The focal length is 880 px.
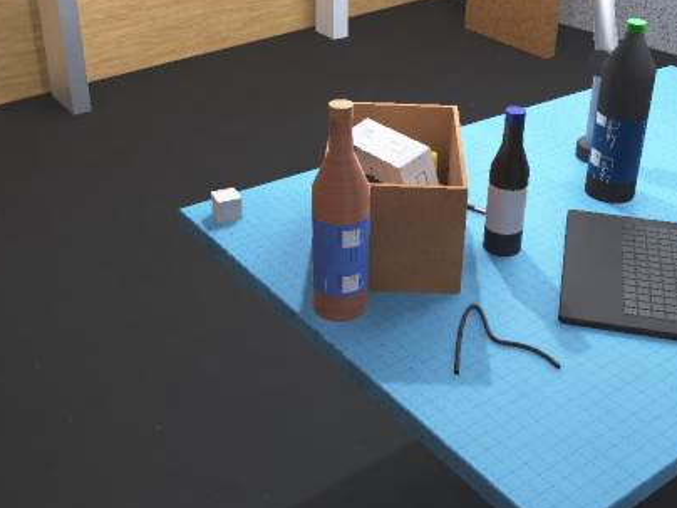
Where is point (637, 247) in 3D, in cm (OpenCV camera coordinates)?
(46.7, -1.0, 135.0)

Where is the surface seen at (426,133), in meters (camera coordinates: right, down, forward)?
(0.146, -0.200, 1.452)

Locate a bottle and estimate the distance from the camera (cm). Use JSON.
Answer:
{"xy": [620, 118], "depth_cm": 141.9}

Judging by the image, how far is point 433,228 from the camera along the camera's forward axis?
121.0 cm

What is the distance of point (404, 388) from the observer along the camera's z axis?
3.576ft

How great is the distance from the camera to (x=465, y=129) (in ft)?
5.806

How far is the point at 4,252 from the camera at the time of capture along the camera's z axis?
2.578m

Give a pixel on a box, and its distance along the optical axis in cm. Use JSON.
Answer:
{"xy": [392, 156], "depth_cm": 122.6}

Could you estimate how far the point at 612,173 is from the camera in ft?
4.828

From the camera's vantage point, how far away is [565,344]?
1.161 m

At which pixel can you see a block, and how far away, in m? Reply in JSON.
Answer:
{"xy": [227, 205], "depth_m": 1.427}

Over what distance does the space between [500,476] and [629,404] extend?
0.209m

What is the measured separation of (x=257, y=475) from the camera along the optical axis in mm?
1839

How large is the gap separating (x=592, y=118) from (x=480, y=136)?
9.26 inches

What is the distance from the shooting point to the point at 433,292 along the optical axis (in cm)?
126.4
